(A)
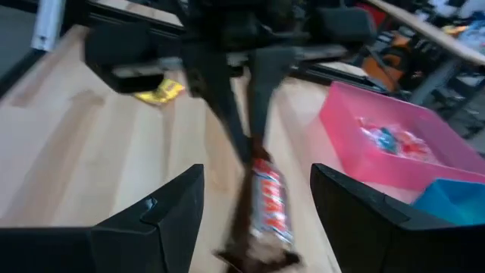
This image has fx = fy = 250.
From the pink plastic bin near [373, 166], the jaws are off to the left as seen in the photo.
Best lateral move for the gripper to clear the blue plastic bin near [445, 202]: left.
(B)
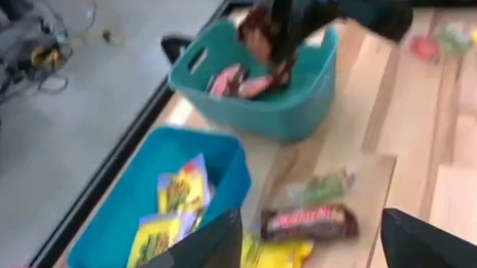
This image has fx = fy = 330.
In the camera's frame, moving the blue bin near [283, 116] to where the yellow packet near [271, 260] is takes 1.1 cm left, 14.8 cm down and 3.6 cm back.
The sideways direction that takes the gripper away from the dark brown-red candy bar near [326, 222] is left.
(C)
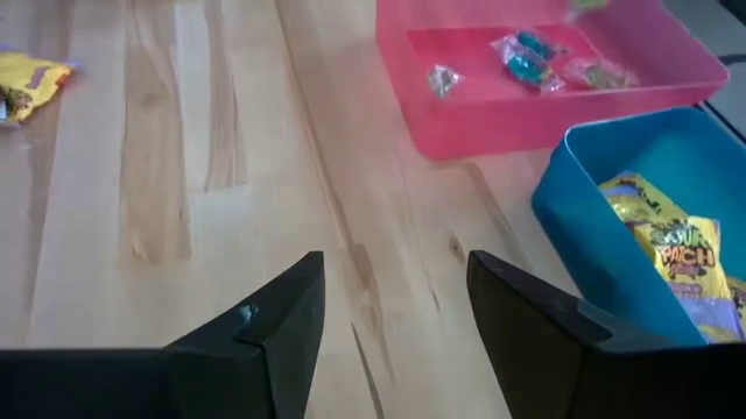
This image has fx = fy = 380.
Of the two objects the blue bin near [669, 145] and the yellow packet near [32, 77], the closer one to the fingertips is the blue bin.
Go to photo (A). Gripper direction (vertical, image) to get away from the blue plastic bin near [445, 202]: up.
